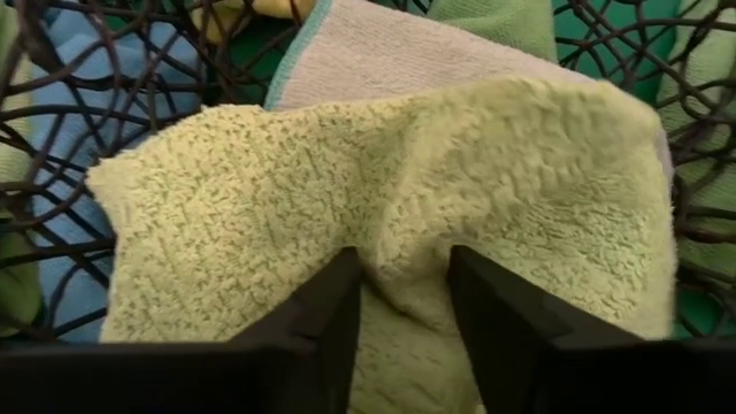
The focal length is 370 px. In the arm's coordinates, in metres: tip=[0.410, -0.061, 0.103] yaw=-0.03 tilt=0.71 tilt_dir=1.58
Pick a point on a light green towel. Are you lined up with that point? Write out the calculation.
Light green towel: at (391, 219)
Spot straight below the gripper: (403, 269)
Offset right in the image ~ -0.003 m
Offset up in the image ~ 0.011 m
Image right, in the arm's axes = (cos(yaw), sin(yaw)) = (cos(-0.03), sin(-0.03)) = (1.000, -0.030)
Image up, in the arm's axes = (-sin(yaw), cos(yaw)) = (0.030, 1.000)
Move = offset right * image right + offset up * image up = -0.003 * (1.000, -0.030) + 0.011 * (0.030, 1.000) = (-0.003, 0.011) m
New position = tip + move = (0.410, -0.061) + (-0.003, 0.011) = (0.407, -0.050) m
Distance to move = sqrt((-0.003)**2 + 0.011**2) = 0.011 m
Lined up (within 0.02 m)? 0.011 < 0.02, so yes
